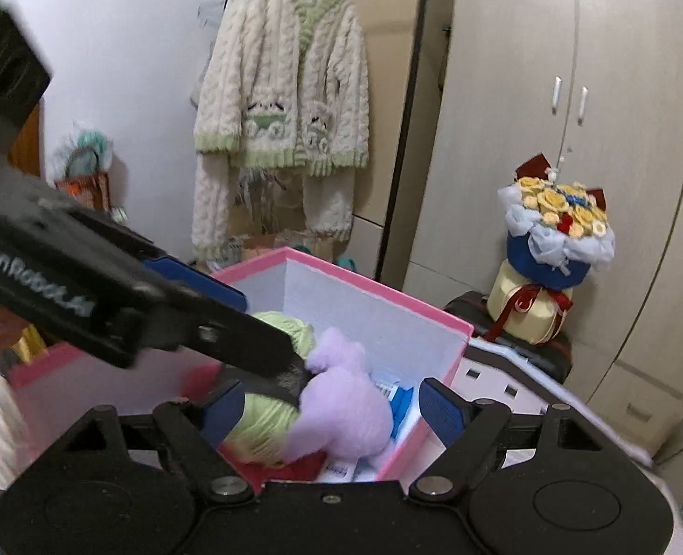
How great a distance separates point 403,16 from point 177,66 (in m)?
0.903

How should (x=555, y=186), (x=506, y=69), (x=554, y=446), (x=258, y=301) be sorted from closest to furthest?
(x=554, y=446) < (x=258, y=301) < (x=555, y=186) < (x=506, y=69)

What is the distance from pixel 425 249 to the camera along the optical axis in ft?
3.367

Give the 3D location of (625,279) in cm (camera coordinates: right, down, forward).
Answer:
(72.7, -1.5, 67.1)

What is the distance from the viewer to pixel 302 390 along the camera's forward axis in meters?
0.231

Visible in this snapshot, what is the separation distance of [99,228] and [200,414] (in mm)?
101

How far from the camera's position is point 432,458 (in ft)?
0.893

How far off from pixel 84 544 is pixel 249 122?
3.219 feet

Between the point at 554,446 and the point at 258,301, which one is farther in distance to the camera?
the point at 258,301

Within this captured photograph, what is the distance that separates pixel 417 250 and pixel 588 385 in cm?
66.8

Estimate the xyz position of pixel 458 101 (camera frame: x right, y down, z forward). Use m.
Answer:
(0.319, -0.487, 0.830)

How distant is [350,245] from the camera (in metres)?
1.355

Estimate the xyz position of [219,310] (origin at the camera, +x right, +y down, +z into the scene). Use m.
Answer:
(-0.037, 0.010, 0.102)

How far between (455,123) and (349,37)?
446mm

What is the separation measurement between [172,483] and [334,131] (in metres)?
1.139

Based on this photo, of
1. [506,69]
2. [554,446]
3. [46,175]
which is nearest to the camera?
[554,446]

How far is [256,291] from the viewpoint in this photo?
13.32 inches

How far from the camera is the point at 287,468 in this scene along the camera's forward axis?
0.229 meters

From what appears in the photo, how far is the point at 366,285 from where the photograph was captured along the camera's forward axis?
1.023 ft

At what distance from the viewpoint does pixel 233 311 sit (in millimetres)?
107

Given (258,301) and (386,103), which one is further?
(386,103)

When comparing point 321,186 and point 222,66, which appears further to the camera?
point 321,186

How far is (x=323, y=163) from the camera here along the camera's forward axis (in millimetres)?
1068
